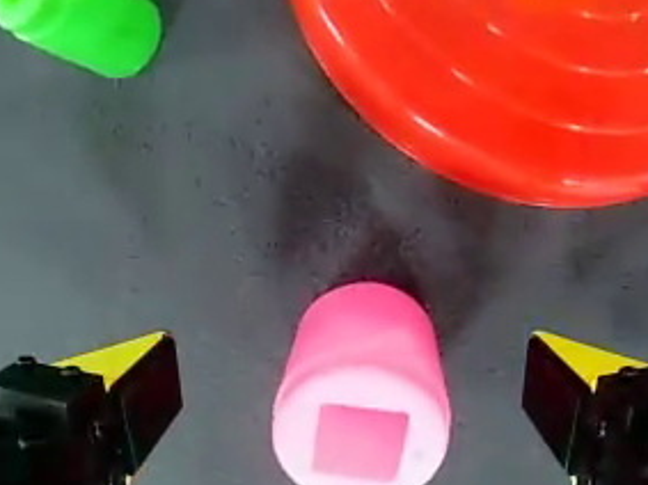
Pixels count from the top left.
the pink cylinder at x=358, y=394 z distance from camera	8.2 cm
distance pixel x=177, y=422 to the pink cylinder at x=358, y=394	9.3 cm
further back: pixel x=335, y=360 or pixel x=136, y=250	pixel x=136, y=250
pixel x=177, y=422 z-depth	14.9 cm
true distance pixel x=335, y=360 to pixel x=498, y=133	6.1 cm
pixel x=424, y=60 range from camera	10.3 cm
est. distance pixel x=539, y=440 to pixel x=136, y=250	13.8 cm
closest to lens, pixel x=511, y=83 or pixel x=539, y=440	pixel x=511, y=83
